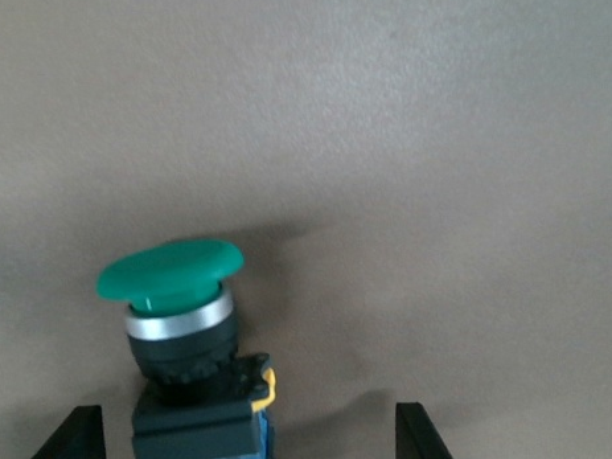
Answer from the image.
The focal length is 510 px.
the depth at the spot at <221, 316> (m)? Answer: 0.135
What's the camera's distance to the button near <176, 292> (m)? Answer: 0.131
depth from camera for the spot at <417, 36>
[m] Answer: 0.147
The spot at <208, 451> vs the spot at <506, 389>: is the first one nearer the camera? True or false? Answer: True.
